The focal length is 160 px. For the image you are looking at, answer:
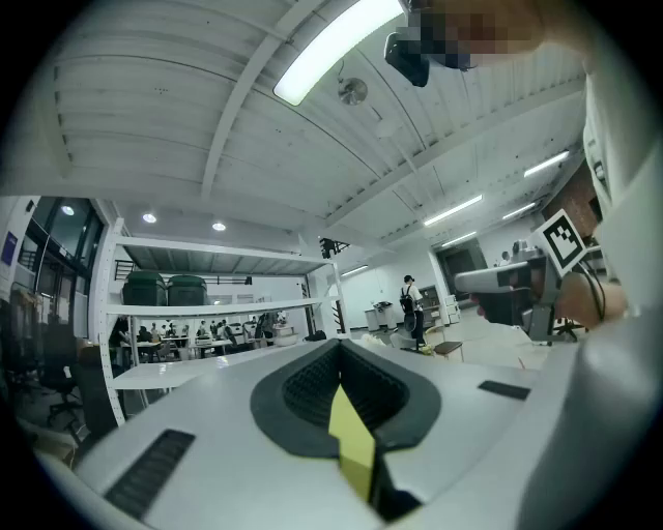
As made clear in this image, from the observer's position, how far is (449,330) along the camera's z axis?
129.98 inches

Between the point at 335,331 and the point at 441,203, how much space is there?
10.836 feet

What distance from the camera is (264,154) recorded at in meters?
1.360

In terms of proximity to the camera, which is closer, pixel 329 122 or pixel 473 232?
pixel 329 122

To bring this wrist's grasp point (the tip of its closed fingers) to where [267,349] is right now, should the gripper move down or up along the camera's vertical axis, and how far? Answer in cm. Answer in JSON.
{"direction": "down", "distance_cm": 79.5}

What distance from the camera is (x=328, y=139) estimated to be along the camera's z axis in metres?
1.357

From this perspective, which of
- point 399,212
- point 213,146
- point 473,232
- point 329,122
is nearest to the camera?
point 213,146

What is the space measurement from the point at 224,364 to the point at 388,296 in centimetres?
490.4

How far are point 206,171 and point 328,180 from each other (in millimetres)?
1426

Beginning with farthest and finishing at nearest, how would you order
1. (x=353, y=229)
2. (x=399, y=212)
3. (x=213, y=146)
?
(x=353, y=229) > (x=399, y=212) > (x=213, y=146)

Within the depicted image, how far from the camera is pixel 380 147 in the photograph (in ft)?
5.011

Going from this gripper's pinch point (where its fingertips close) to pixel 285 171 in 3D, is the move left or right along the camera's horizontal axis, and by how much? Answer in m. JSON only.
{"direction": "left", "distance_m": 0.574}

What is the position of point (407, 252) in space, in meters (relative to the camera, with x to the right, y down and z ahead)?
(2.381, -0.388, 4.741)

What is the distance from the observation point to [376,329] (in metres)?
5.094

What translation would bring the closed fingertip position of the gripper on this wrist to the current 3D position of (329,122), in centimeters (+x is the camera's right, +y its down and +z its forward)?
(-4.1, -138.5, 106.1)

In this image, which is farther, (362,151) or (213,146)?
(362,151)

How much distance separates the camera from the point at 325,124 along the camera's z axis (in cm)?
118.7

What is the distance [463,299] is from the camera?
465.3 centimetres

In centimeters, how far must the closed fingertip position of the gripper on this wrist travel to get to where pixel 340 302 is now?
163.8

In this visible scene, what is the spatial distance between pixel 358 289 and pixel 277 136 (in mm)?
5224

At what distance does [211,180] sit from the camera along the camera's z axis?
122.9cm

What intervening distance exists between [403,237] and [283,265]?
3.272 m

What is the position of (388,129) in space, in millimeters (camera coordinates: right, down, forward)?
(476, -1156, 1057)

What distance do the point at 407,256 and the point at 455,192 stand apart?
2.549 meters

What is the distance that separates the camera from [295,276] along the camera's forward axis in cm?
210.3

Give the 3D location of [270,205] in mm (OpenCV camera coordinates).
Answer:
(-893, -840, 2070)

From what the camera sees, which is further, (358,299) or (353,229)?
(358,299)
